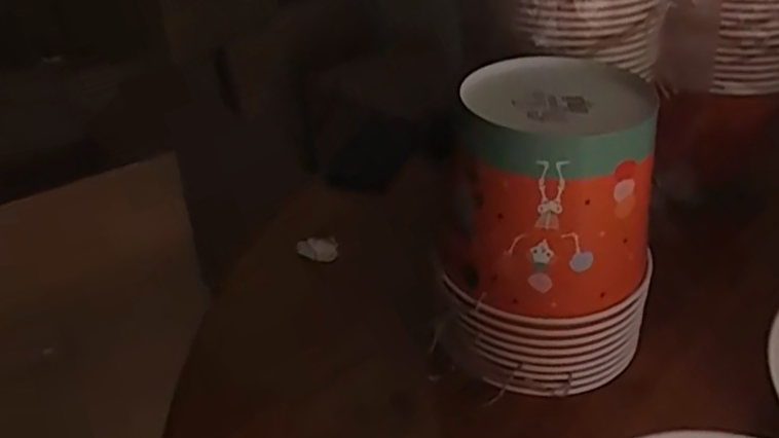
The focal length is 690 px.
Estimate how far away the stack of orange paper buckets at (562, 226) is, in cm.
49.6
